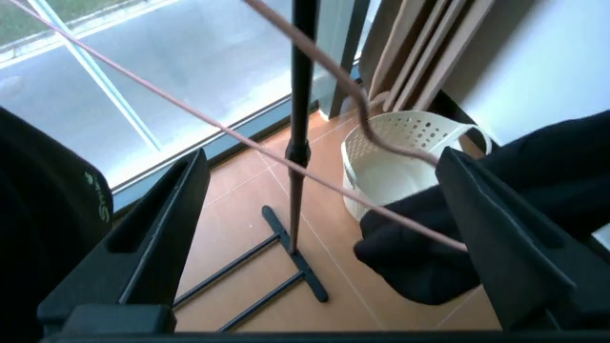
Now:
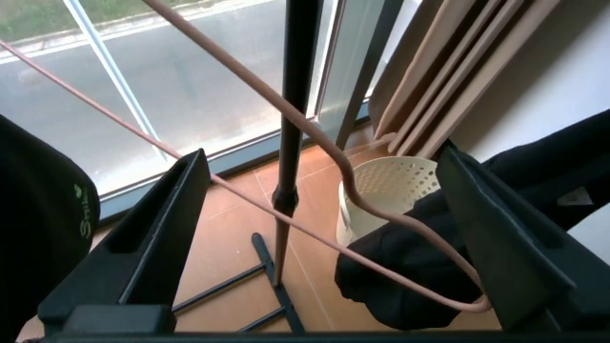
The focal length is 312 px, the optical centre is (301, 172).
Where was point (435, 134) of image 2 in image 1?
[426, 88]
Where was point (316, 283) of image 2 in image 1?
[329, 244]
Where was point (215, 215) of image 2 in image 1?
[224, 195]
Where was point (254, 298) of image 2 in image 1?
[272, 267]
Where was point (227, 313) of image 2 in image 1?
[250, 285]
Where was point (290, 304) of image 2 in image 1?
[308, 268]
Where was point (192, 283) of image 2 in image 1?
[210, 262]
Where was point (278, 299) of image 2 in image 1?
[296, 265]
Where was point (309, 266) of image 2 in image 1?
[321, 230]
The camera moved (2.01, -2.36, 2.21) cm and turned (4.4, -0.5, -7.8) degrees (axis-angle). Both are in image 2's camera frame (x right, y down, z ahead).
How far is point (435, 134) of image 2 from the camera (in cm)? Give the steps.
Match in image 1: (426, 88)
Lens distortion: small
Without the rotation = (426, 88) rotated by (-4.4, 0.5, 7.8) degrees = (436, 130)
Disparity in y = 130 - 134 = -4 px, too small to triangulate
Depth by eye: about 120.9 cm
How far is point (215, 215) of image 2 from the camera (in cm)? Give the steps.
Match in image 1: (224, 195)
Lens distortion: small
Without the rotation = (224, 195) rotated by (-4.4, 0.5, 7.8) degrees = (222, 209)
Disparity in x = 222 - 215 = 7 px, too small to triangulate
Depth by eye: about 122.5 cm
